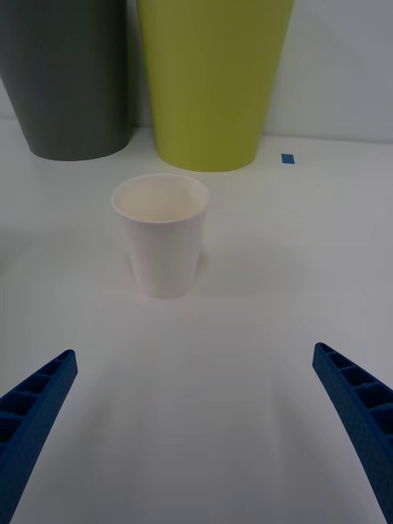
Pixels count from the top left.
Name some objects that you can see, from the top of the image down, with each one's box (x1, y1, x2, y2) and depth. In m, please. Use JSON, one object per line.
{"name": "yellow-green bin", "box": [138, 0, 293, 171], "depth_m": 0.361}
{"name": "dark gray bin", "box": [0, 0, 130, 160], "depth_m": 0.377}
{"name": "blue square sticker", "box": [282, 154, 295, 165], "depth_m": 0.503}
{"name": "white paper cup", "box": [112, 174, 210, 298], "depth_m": 0.268}

